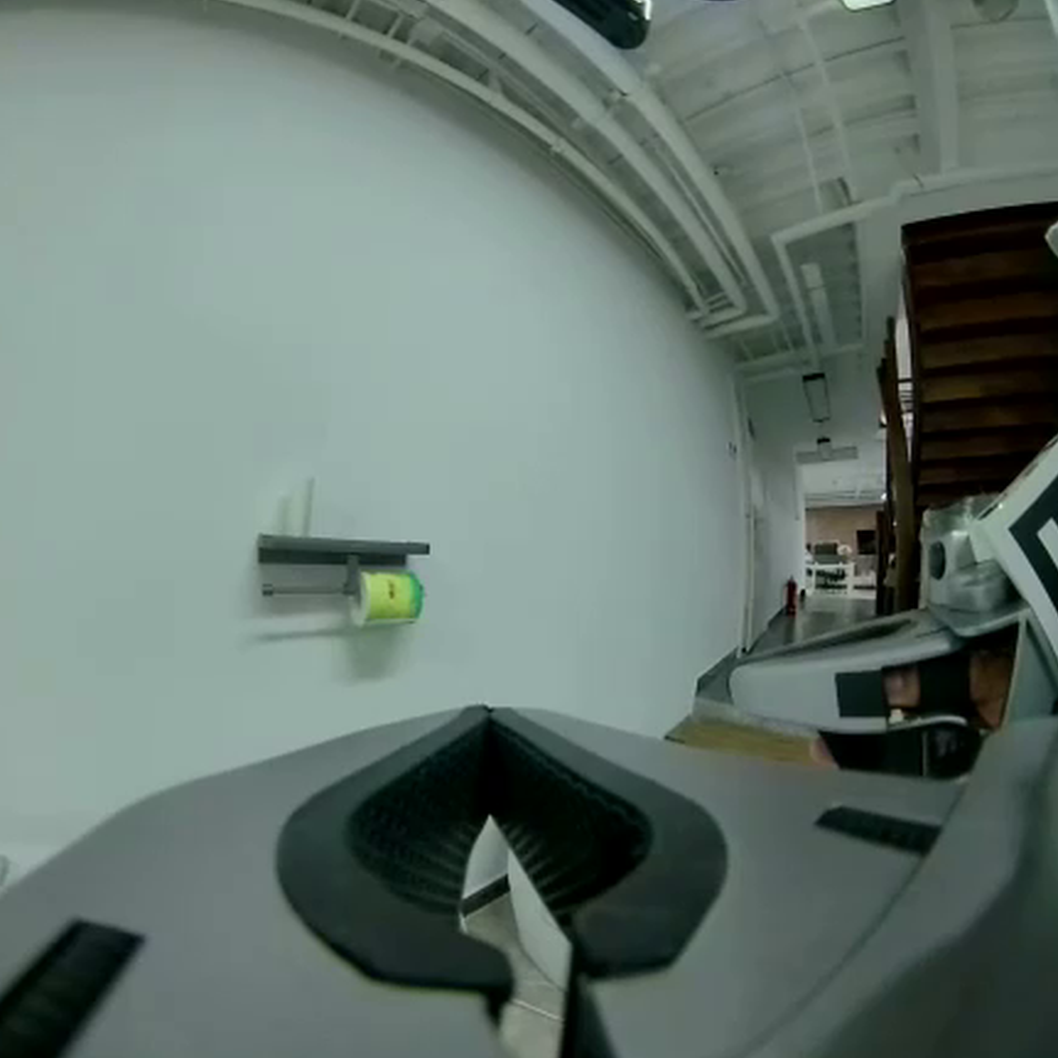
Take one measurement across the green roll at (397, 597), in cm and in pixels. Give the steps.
Real size ≈ 11.0 cm
Edges: (359, 597), (423, 597)
Size in the image = 423 - 359 = 64 px
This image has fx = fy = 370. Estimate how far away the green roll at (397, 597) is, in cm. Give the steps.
Distance = focal length · real size / size in the image = 370 · 11.0 / 64 = 63.6 cm
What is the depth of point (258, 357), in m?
0.555
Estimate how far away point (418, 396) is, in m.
0.764
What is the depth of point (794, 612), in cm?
347.2
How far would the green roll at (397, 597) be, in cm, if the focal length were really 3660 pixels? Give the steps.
Distance = focal length · real size / size in the image = 3660 · 11.0 / 64 = 629.1 cm
